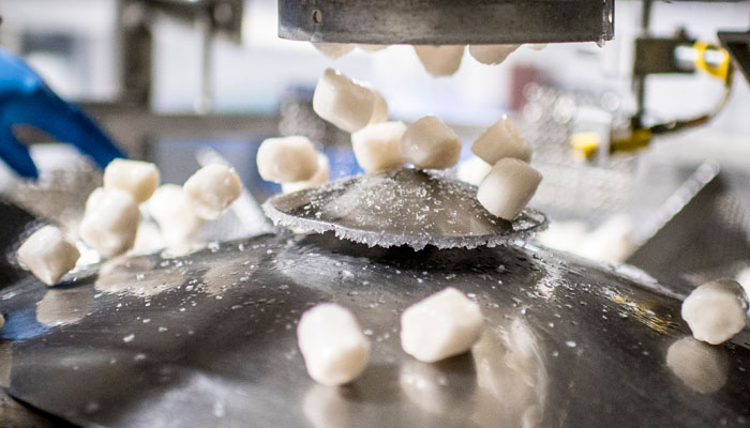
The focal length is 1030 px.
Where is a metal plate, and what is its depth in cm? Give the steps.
Position in the image: (400, 211)
Edges: (267, 202), (545, 222)
Size in the image = √((545 - 267)² + (222 - 202)²) = 279 px
Physical size ≈ 13.3 cm
Distance = focal length · physical size / size in the image = 1030 · 13.3 / 279 = 49.1 cm
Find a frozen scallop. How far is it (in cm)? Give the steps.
Position in the image: (332, 345)
Edges: (316, 306), (347, 382)
Size in the image = √((347 - 316)² + (382 - 306)²) = 82 px
Physical size ≈ 3.2 cm
Distance = focal length · physical size / size in the image = 1030 · 3.2 / 82 = 40.2 cm
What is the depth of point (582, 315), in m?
0.47
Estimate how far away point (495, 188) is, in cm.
48.6
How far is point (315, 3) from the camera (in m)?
0.43
